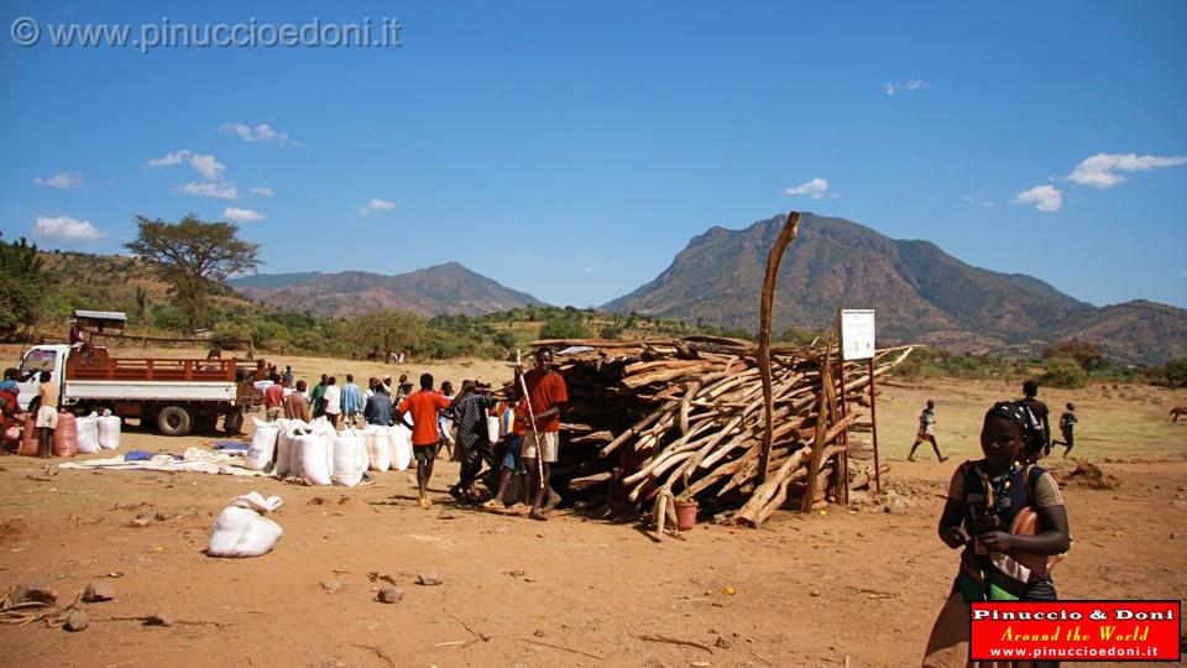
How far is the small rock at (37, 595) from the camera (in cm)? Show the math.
Edges: (12, 593), (58, 596)
True span ≈ 29.9 cm
Span in pixels = sqrt((58 - 12)^2 + (596 - 593)^2) = 46 px
Focal length ≈ 770 px
Distance from the camera = focal length * true span / span in pixels = 770 * 29.9 / 46 = 500.5 cm
